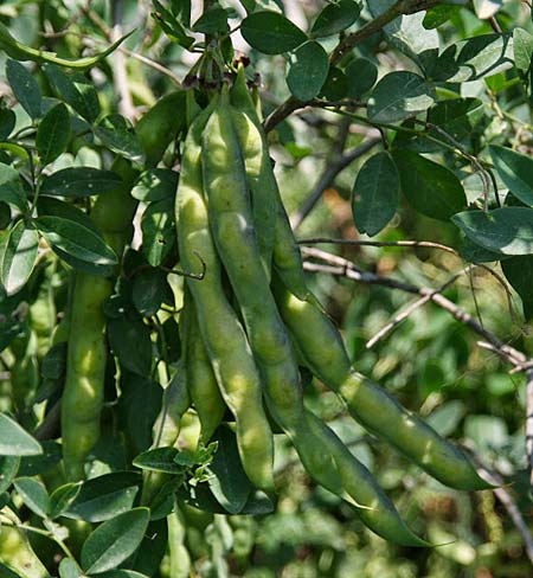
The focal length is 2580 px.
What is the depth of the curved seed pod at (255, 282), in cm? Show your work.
Opposite edges: (209, 119), (287, 430)
Physical size ≈ 10.8 cm
Size in the image = √((287 − 209)² + (430 − 119)²) = 321 px
Depth = focal length × physical size / size in the image = 2580 × 10.8 / 321 = 86.8 cm
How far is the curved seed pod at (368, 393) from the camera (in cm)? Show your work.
Opposite edges: (274, 284), (477, 490)
Physical size ≈ 9.9 cm
Size in the image = √((477 − 274)² + (490 − 284)²) = 289 px
Depth = focal length × physical size / size in the image = 2580 × 9.9 / 289 = 88.4 cm
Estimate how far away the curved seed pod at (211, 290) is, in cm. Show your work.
Opposite edges: (184, 145), (265, 489)
Physical size ≈ 11.9 cm
Size in the image = √((265 − 184)² + (489 − 145)²) = 353 px
Depth = focal length × physical size / size in the image = 2580 × 11.9 / 353 = 87.0 cm
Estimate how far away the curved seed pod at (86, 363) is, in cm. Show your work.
Opposite edges: (93, 276), (74, 479)
Physical size ≈ 7.3 cm
Size in the image = √((93 − 74)² + (479 − 276)²) = 204 px
Depth = focal length × physical size / size in the image = 2580 × 7.3 / 204 = 92.3 cm
